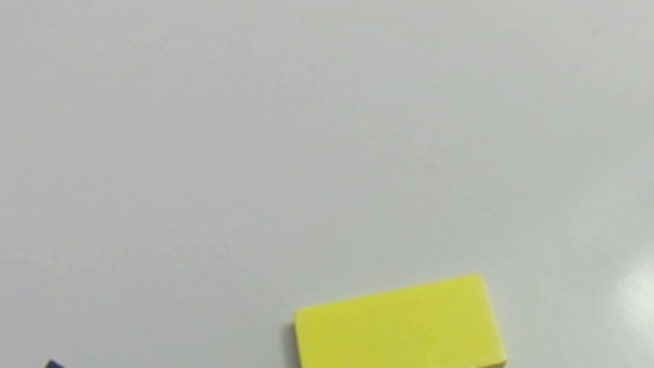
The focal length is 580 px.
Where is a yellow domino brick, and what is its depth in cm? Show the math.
Pixel: (407, 335)
Endpoints: (299, 355), (492, 319)
Size in the image = √((492 − 299)² + (355 − 319)²) = 196 px
True size ≈ 4.1 cm
Depth = focal length × true size ÷ size in the image = 580 × 4.1 ÷ 196 = 12.1 cm
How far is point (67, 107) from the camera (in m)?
0.16
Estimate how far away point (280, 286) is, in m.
0.13
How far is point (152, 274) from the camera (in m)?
0.13
